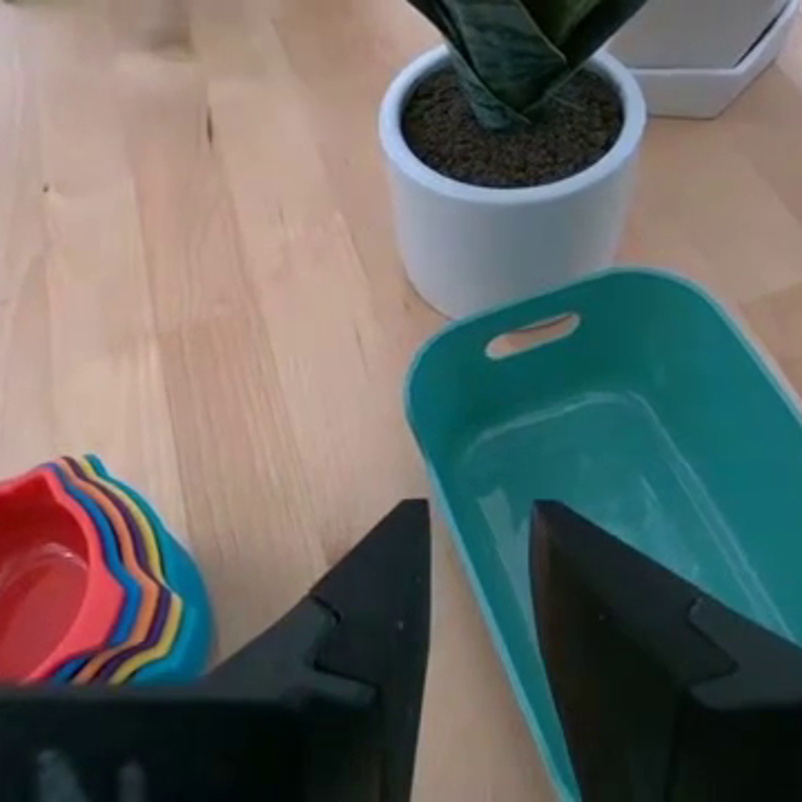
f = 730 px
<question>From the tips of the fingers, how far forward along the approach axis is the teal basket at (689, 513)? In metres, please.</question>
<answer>approx. 0.123 metres</answer>
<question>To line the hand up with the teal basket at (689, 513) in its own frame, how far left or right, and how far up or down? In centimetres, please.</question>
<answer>8.3 centimetres right / 6.9 centimetres down</answer>
